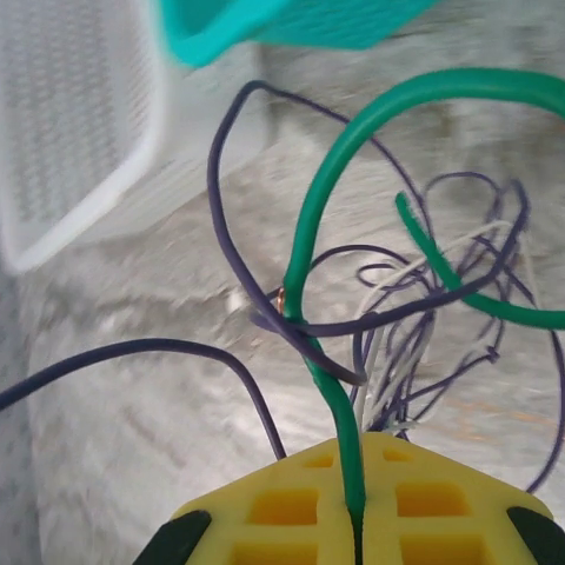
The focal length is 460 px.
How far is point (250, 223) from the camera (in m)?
0.333
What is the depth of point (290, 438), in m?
0.310
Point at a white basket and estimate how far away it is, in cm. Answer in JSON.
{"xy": [102, 126], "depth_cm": 42.5}
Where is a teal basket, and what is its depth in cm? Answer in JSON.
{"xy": [358, 18], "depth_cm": 21.4}
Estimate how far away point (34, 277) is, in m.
0.636
